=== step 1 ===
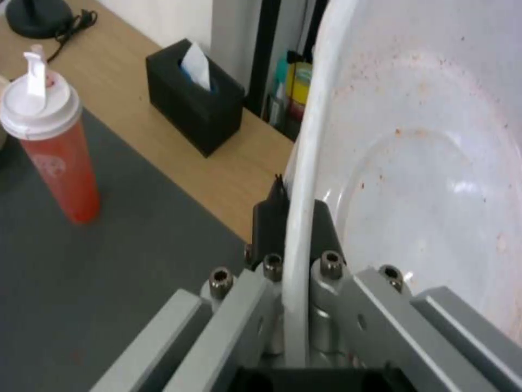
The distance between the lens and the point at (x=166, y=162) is 59 centimetres.
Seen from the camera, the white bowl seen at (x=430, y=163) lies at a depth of 17 centimetres.
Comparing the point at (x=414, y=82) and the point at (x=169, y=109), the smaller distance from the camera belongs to the point at (x=414, y=82).
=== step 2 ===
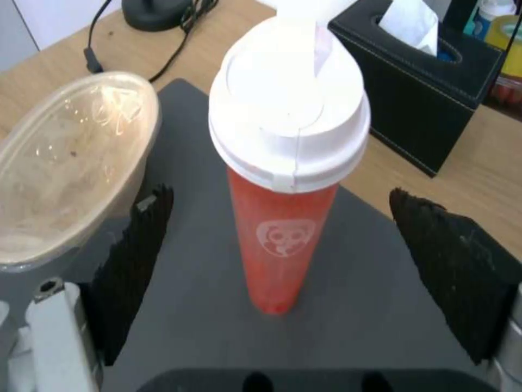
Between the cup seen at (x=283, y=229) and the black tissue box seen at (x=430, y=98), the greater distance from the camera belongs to the black tissue box.
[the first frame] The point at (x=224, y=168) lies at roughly 62 centimetres from the camera.
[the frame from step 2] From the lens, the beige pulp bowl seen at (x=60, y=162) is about 30 centimetres away.
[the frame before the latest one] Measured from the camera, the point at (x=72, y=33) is 72 centimetres away.
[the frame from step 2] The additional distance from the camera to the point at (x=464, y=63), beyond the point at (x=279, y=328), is 7 centimetres.
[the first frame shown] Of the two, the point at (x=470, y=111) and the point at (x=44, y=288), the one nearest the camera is the point at (x=470, y=111).
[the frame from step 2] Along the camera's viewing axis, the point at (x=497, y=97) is 59 centimetres out.
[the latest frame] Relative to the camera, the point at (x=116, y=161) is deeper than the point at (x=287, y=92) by 21 centimetres.
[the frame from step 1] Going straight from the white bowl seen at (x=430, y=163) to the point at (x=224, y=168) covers 49 centimetres.
